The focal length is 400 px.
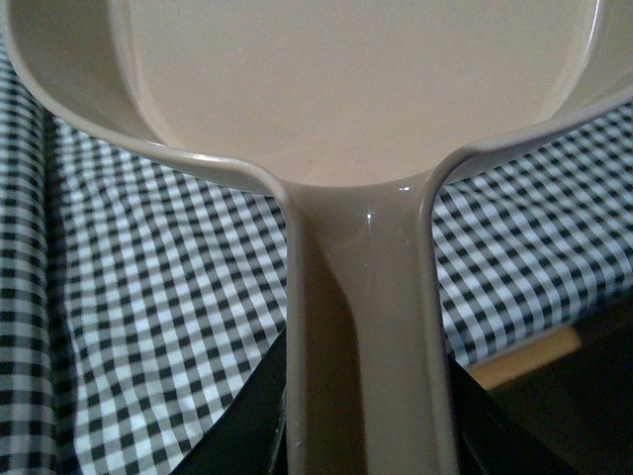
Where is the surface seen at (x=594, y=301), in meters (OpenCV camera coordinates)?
(0.272, 0.057, 0.381)

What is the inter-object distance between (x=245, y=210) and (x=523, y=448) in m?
0.38

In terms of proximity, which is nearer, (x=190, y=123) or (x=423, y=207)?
(x=423, y=207)

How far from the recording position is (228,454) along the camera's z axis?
0.06 metres

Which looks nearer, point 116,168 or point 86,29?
point 86,29

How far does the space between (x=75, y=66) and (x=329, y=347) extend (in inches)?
5.85

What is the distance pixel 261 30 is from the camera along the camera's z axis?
0.17 metres

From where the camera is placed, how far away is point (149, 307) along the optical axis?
0.36m

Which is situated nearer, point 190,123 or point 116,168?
point 190,123

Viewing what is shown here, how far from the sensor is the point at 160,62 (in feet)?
0.56

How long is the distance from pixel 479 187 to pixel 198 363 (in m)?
0.34

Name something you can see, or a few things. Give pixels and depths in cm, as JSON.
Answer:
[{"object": "pink dustpan", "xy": [356, 90], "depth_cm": 15.6}]

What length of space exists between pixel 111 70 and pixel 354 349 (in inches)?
6.25

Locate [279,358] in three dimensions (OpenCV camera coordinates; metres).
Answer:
(-0.007, 0.023, 0.078)

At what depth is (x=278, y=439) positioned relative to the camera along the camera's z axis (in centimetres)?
6.2

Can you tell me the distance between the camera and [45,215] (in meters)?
0.43

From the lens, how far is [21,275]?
32.5cm

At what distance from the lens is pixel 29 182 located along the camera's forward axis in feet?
1.28
